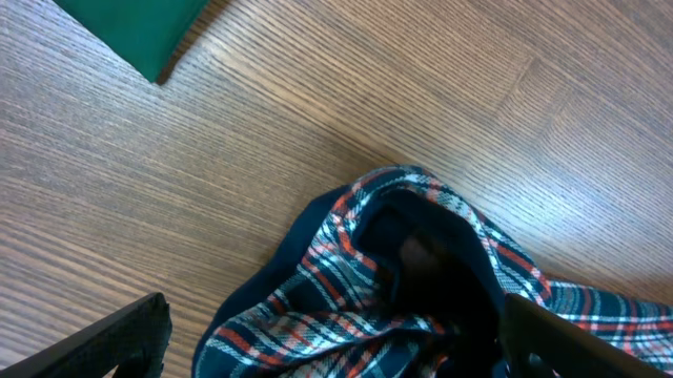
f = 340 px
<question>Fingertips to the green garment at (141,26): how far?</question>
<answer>About 14.4 cm.</answer>
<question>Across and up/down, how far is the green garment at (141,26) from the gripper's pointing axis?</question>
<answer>8.4 cm left, 7.1 cm up.</answer>
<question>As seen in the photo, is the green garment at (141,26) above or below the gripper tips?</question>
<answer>Above.</answer>
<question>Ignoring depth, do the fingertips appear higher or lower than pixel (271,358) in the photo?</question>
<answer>Higher.</answer>
